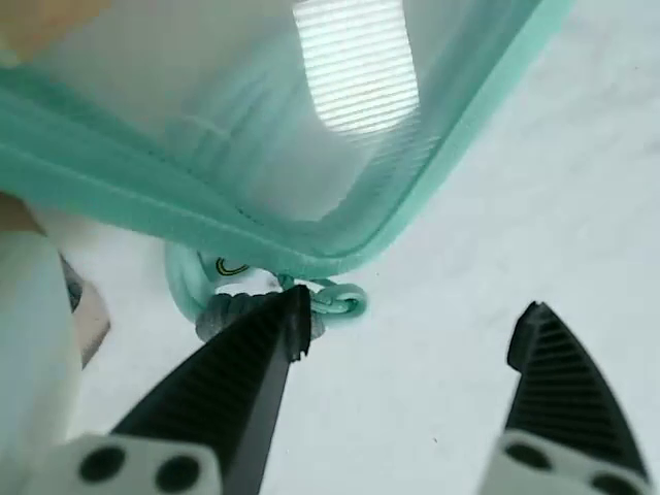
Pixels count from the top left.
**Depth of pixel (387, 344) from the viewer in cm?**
Approx. 19.5 cm

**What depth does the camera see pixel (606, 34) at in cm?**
Approx. 14.4 cm

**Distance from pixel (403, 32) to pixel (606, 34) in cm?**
Approx. 6.5 cm

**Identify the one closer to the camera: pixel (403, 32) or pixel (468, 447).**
Pixel (403, 32)

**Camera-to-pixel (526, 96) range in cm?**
Approx. 15.0 cm

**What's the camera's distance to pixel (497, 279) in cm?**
Approx. 18.4 cm

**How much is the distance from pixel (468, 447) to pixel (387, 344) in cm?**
Approx. 8.6 cm

